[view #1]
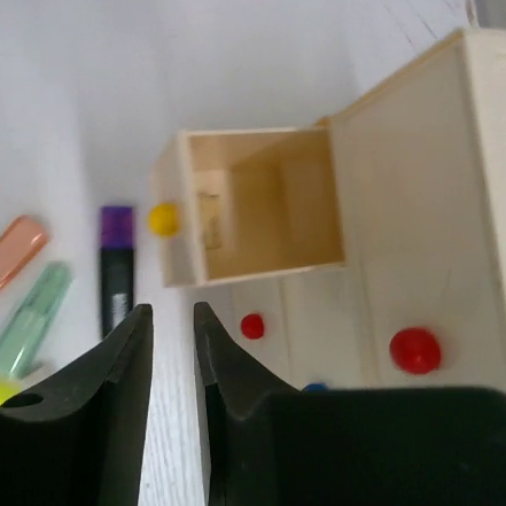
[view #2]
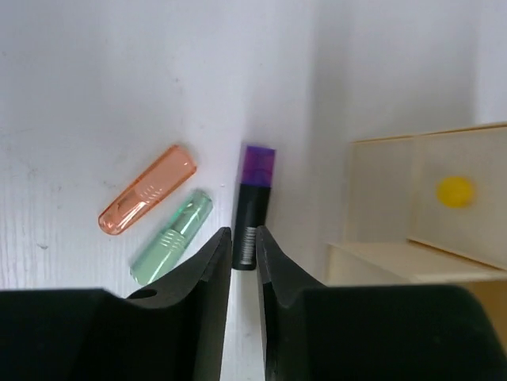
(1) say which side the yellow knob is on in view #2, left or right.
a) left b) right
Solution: b
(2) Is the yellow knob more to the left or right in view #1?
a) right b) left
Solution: b
